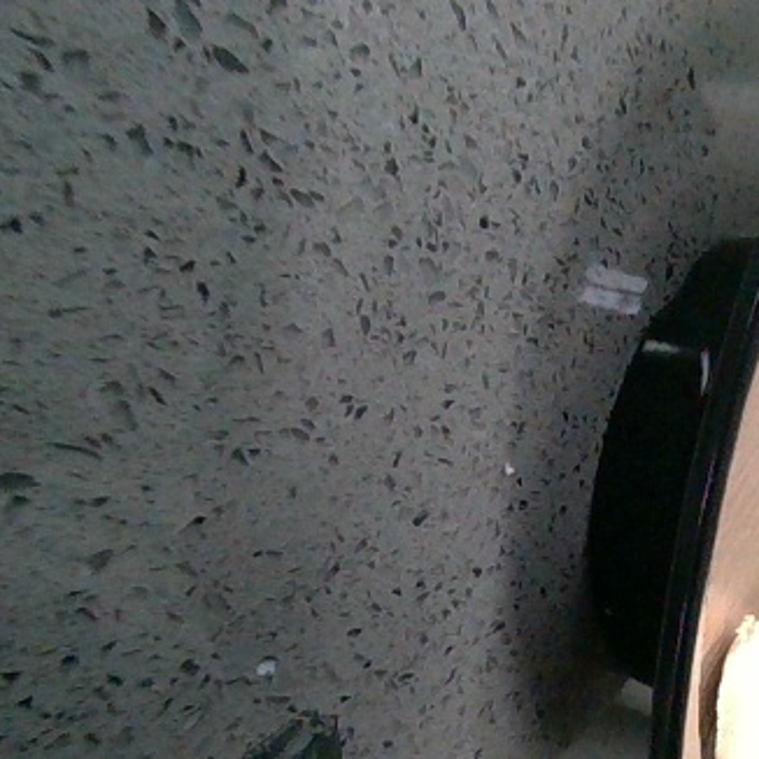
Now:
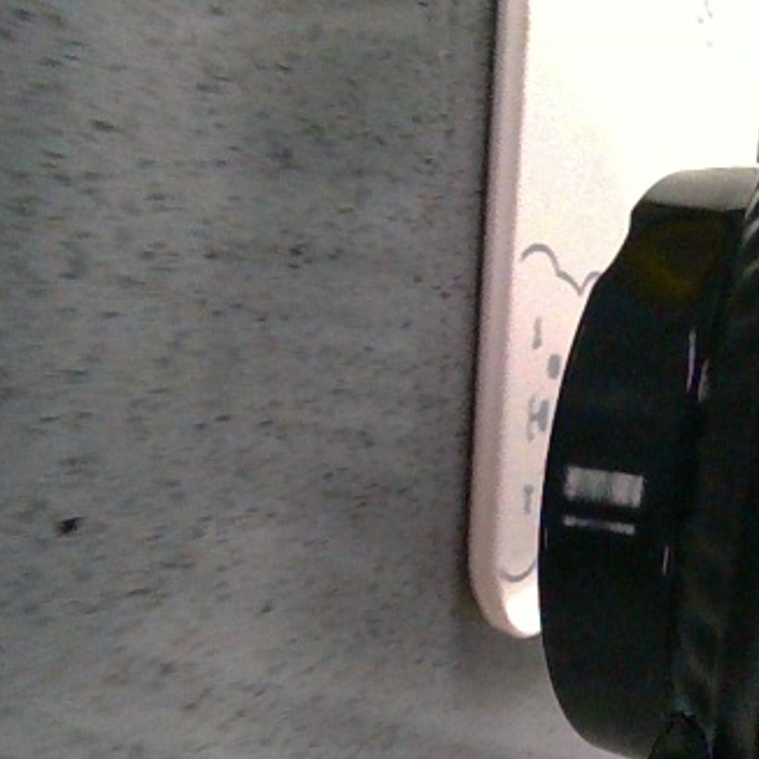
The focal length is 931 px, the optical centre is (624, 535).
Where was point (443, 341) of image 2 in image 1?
out of view
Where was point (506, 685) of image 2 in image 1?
out of view
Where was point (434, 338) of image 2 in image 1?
out of view
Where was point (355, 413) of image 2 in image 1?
out of view
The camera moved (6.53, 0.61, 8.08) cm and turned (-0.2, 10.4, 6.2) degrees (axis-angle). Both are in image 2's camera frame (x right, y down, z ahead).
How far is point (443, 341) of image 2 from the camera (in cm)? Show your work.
In image 1: out of view, so can't triangulate
Estimated depth ≈ 25.8 cm
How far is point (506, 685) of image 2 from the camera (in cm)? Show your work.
In image 1: out of view, so can't triangulate
Estimated depth ≈ 33.3 cm
